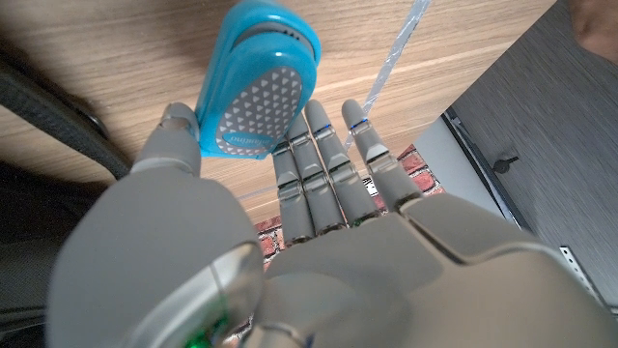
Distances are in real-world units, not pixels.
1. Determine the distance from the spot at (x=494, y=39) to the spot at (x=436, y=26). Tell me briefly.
Estimated: 128 mm.
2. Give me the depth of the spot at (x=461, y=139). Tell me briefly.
1620 mm.
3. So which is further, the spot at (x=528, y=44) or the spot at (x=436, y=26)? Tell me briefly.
I think the spot at (x=528, y=44).
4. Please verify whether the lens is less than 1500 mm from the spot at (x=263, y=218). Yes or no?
yes
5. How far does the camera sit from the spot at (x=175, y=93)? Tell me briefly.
Around 182 mm.
